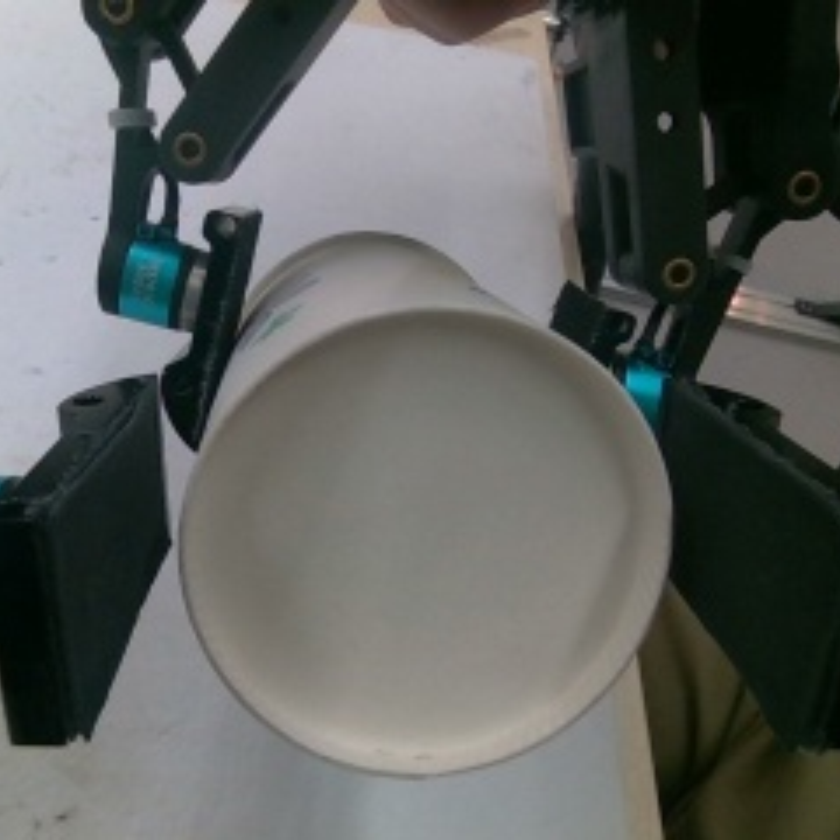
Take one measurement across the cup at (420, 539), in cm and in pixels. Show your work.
True size ~ 5.0 cm
Edge pixels: (339, 762), (506, 309)
Size in pixels = sqrt((506 - 339)**2 + (762 - 309)**2) = 483 px
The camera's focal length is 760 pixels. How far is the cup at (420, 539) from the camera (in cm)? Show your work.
Depth = focal length * true size / size in pixels = 760 * 5.0 / 483 = 7.9 cm
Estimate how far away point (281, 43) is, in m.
0.115
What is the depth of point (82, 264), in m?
0.291
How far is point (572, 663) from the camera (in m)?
0.081
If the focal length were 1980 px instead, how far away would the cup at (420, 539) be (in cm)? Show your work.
Depth = focal length * true size / size in pixels = 1980 * 5.0 / 483 = 20.5 cm
